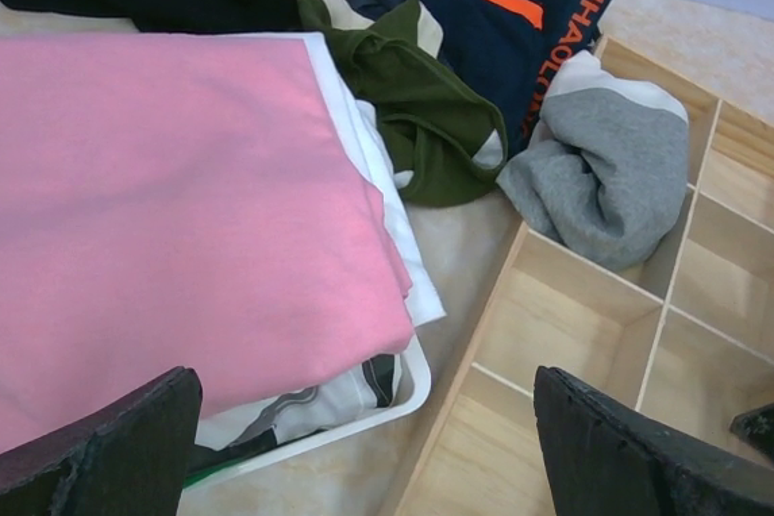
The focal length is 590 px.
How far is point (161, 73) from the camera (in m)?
0.281
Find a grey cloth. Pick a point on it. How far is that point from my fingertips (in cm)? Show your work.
Where the fingertips would meet: at (364, 380), depth ≈ 14.9 cm
Grey cloth: at (592, 185), depth ≈ 39.3 cm
Forward = object depth - fingertip depth = 39.3 - 14.9 = 24.4 cm
Right of the fingertips ≈ 15.4 cm
Down from the fingertips ≈ -9.9 cm
Distance = √(forward² + right² + down²) = √(24.4² + 15.4² + (-9.9)²) = 30.5 cm
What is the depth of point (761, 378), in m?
0.418
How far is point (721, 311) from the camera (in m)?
0.462
